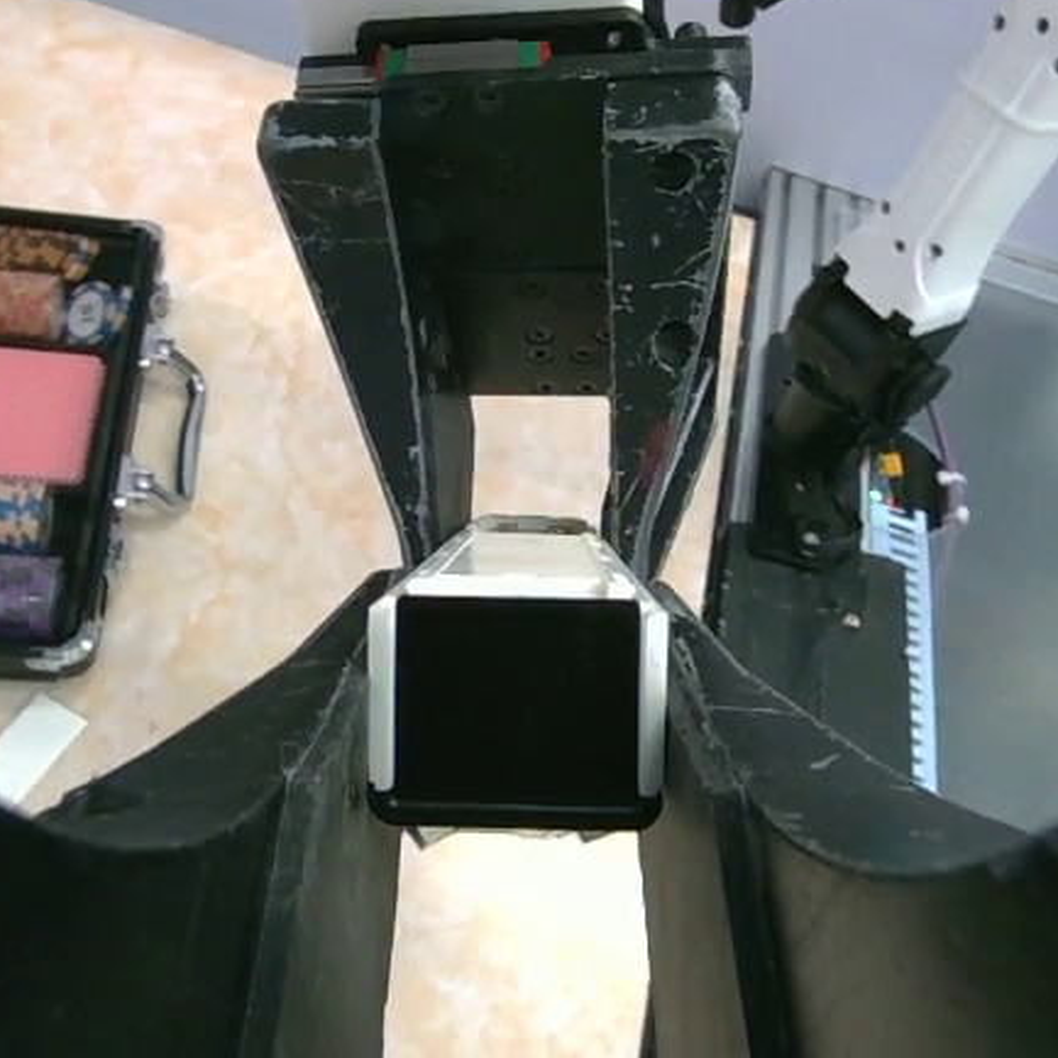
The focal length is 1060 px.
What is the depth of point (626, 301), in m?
0.19
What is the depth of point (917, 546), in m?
0.67
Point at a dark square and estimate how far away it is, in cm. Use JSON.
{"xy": [514, 704], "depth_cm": 10.2}
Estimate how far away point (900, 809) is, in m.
0.07
